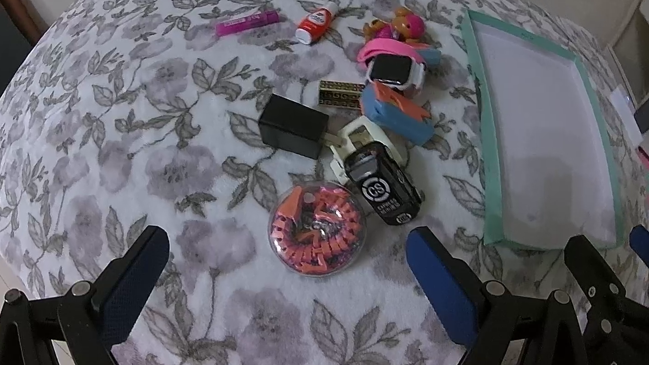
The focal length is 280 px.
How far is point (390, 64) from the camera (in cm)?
22.9
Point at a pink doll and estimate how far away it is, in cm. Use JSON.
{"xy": [397, 26], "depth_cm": 28.0}
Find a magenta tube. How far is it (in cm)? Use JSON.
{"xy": [247, 22], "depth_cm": 32.8}
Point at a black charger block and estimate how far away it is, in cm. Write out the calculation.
Location: (293, 127)
Opposite edges: (260, 115), (323, 140)
Span in pixels = √((323 − 260)² + (140 − 115)²) = 68 px
True span ≈ 5.3 cm
Distance from the camera = focal length × true span / span in pixels = 280 × 5.3 / 68 = 21.8 cm
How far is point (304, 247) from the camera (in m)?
0.190
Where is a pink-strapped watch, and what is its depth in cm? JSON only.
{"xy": [392, 65], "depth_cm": 22.8}
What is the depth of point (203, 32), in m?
0.341
